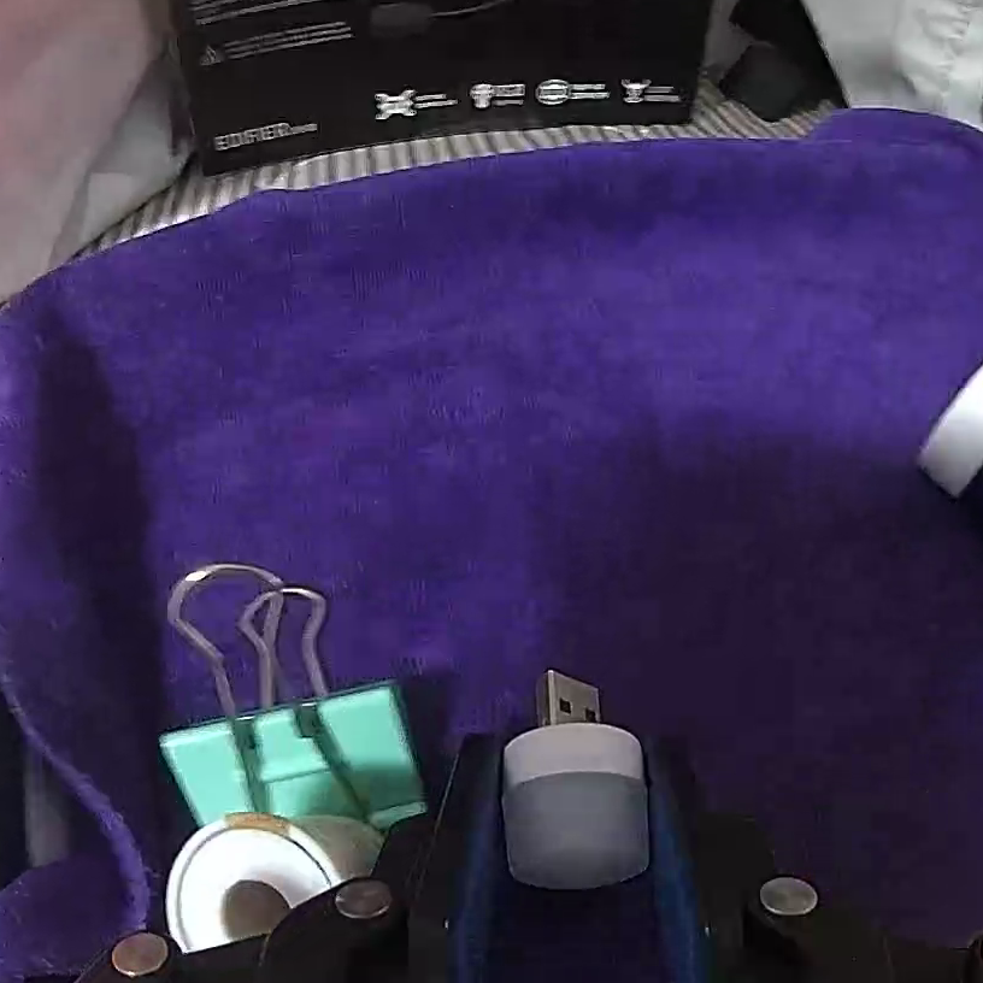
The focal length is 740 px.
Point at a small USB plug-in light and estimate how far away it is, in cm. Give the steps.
Location: (574, 800)
Edges: (502, 783), (644, 775)
Size in pixels = √((644 - 502)² + (783 - 775)²) = 142 px
True size ≈ 2.1 cm
Distance = focal length × true size / size in pixels = 740 × 2.1 / 142 = 10.9 cm
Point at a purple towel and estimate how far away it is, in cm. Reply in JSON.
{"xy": [583, 408], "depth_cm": 17.6}
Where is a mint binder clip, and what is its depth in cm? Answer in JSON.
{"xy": [294, 734], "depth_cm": 11.2}
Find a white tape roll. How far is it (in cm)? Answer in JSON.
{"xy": [258, 884], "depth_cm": 8.8}
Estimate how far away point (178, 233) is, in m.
0.161
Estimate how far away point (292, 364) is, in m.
0.176
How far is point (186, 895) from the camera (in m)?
0.085
